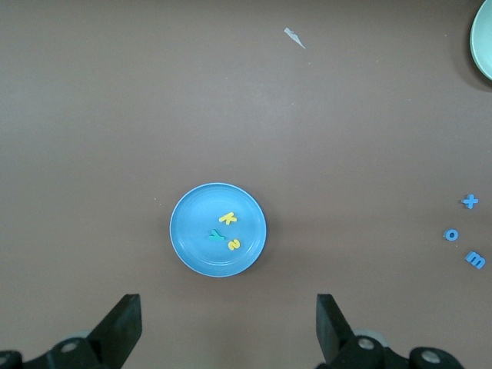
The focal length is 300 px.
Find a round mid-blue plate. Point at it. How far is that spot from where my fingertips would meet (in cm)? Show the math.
Where the fingertips would meet: at (229, 300), depth ~ 16.4 cm
Round mid-blue plate: at (219, 242), depth ~ 62.9 cm
Ahead = object depth - fingertip depth = 62.9 - 16.4 = 46.5 cm
Right of the fingertips ~ -5.1 cm
Down from the fingertips ~ 5.3 cm
Total distance = sqrt(ahead**2 + right**2 + down**2) = sqrt(46.5**2 + (-5.1)**2 + 5.3**2) = 47.1 cm
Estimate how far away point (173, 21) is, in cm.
58.2
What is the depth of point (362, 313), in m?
0.647
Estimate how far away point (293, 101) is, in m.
0.597
